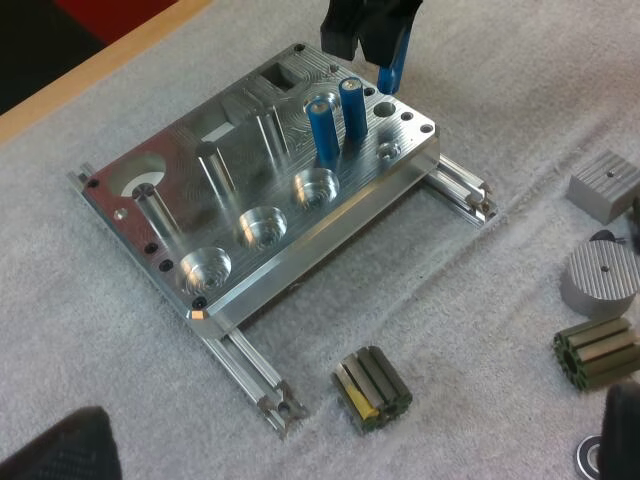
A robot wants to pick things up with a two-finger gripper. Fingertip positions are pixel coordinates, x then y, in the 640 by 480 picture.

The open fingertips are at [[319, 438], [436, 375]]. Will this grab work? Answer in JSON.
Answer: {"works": true}

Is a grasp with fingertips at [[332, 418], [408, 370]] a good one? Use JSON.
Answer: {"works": true}

